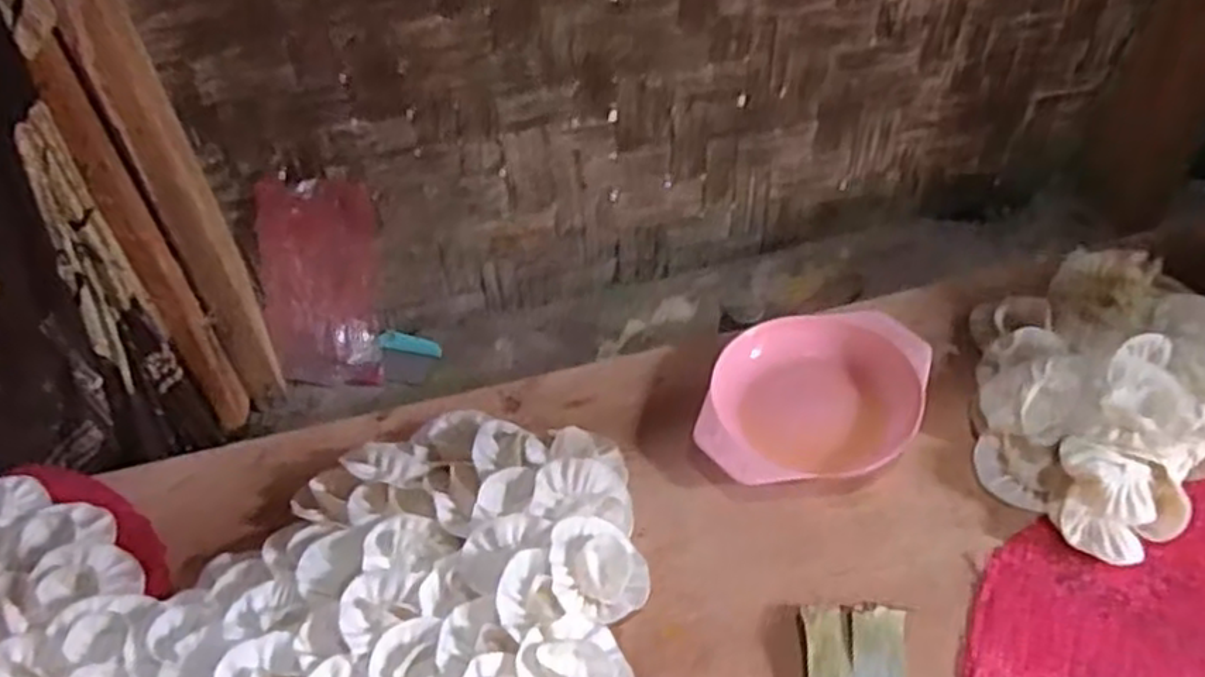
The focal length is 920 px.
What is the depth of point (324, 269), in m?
0.79
